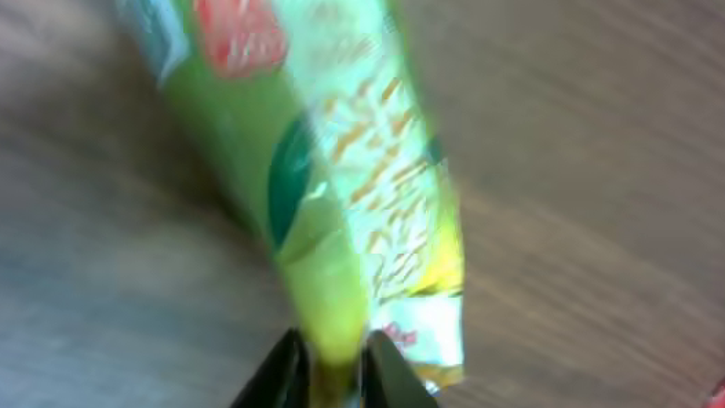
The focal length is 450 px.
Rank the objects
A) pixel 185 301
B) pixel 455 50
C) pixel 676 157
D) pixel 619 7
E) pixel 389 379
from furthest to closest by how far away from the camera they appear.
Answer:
pixel 676 157 → pixel 619 7 → pixel 455 50 → pixel 185 301 → pixel 389 379

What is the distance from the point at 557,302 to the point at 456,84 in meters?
0.101

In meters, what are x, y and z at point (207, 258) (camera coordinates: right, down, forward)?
(-0.046, 0.016, 0.131)

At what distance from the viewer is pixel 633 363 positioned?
0.707 ft

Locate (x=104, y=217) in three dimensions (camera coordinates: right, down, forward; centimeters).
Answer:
(-7.1, 0.4, 11.8)

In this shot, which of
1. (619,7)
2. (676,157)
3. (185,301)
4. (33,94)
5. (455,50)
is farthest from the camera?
(676,157)

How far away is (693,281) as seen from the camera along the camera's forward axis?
0.222 m

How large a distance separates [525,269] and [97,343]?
5.94 inches

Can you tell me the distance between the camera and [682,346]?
0.747 ft

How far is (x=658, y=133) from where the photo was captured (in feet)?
0.642

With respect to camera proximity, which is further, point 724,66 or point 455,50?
point 724,66

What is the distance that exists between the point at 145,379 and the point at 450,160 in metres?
0.120

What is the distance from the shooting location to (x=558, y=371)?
0.646 ft

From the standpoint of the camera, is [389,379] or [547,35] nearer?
[389,379]

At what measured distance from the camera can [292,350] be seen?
0.081m

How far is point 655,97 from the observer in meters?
0.192

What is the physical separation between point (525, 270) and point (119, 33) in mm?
161

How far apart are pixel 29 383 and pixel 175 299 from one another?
0.044 meters

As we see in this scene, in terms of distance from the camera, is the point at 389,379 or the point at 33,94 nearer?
the point at 389,379

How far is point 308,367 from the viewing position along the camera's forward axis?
0.280 ft

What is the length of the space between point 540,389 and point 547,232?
0.225 ft

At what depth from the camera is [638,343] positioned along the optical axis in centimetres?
21.5

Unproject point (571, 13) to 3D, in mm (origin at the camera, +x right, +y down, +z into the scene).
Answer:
(77, -71, 167)
